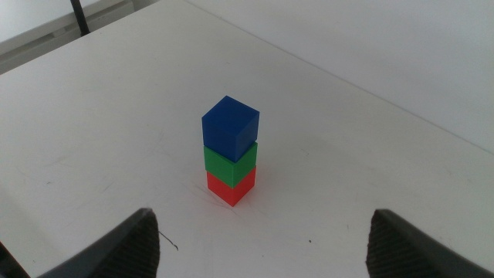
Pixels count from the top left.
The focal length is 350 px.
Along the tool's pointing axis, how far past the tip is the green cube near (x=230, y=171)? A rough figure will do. 30 cm
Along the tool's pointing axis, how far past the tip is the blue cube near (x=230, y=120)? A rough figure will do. 29 cm
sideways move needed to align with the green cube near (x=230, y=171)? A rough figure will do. Left: 3 cm
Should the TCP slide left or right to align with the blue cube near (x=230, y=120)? Left
